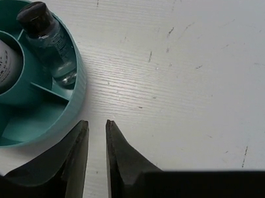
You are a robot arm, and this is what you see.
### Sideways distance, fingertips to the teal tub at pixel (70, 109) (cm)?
Roughly 3.2 centimetres left for the teal tub at pixel (70, 109).

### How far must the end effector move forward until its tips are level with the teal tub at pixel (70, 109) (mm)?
About 71 millimetres.

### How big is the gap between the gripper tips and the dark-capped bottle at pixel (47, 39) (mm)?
It measures 128 millimetres.

